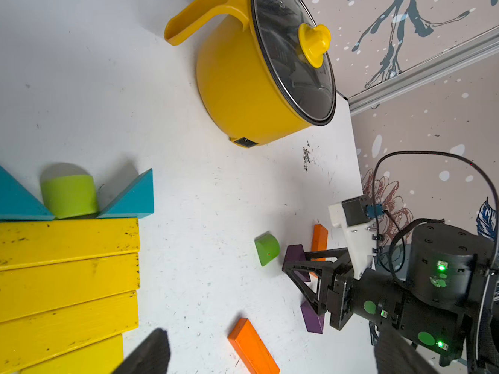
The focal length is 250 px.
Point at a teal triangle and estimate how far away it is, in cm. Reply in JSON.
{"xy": [0, 200], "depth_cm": 15.9}
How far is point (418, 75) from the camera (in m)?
0.702
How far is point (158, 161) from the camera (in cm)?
27.6
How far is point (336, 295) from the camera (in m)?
0.306
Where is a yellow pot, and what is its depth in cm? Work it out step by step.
Location: (266, 85)
Edge pixels: (200, 94), (318, 25)
Span in the image = √((318 − 200)² + (94 − 25)²) = 137 px
True span ≈ 16.1 cm
Depth = focal length × true span / span in the image = 250 × 16.1 / 137 = 29.4 cm
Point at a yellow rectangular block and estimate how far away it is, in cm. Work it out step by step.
Location: (28, 291)
Edge pixels: (60, 263), (66, 305)
Span in the image = √((66 − 60)² + (305 − 263)²) = 42 px
True span ≈ 2.9 cm
Depth = focal length × true span / span in the image = 250 × 2.9 / 42 = 17.3 cm
